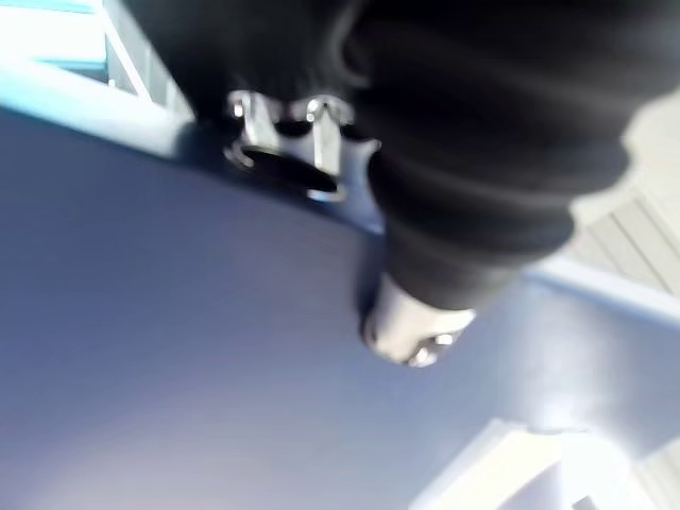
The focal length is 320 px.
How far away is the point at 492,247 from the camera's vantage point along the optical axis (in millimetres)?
68

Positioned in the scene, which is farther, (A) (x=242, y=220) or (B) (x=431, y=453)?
(B) (x=431, y=453)

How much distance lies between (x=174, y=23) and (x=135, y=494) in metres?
0.21

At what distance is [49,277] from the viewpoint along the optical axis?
0.11 m

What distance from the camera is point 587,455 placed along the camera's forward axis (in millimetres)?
183

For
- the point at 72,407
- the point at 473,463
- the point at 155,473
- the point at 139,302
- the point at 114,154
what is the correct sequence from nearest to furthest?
the point at 114,154, the point at 139,302, the point at 72,407, the point at 155,473, the point at 473,463

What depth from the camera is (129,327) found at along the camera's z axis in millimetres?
121

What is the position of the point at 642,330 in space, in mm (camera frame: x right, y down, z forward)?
(127, 30, 138)

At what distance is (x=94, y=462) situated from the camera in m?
0.16

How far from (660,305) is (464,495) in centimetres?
14.8

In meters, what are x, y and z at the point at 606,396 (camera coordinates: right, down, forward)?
(0.129, 0.068, 0.160)

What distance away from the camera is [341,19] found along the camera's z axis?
0.151ft

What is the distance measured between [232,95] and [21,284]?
10.2 cm

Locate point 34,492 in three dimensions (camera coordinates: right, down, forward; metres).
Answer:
(-0.161, 0.119, 0.160)

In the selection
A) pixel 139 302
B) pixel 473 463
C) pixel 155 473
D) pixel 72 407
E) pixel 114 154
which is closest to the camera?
pixel 114 154

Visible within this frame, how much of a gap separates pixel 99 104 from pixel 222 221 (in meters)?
0.05

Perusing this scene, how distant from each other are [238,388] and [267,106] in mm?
112

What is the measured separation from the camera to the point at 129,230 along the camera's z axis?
10.0cm

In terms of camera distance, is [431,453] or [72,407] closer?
[72,407]

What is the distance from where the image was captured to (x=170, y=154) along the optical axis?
85 mm

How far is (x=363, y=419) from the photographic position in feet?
0.50

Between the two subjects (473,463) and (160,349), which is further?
(473,463)

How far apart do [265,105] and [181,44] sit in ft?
0.08
